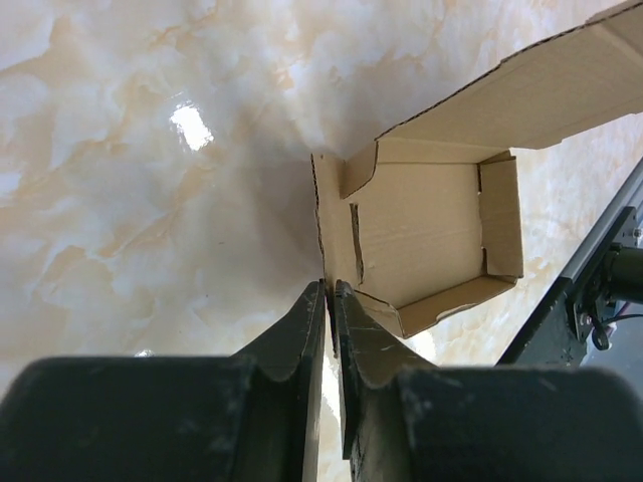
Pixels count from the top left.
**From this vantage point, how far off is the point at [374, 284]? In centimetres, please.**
21.7cm

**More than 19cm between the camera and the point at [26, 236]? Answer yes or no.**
No

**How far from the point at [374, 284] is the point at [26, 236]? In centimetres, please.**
15.6cm

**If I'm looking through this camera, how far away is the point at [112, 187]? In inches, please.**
5.3in

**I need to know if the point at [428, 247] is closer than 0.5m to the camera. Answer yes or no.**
Yes

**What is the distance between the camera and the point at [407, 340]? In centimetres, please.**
25.0cm

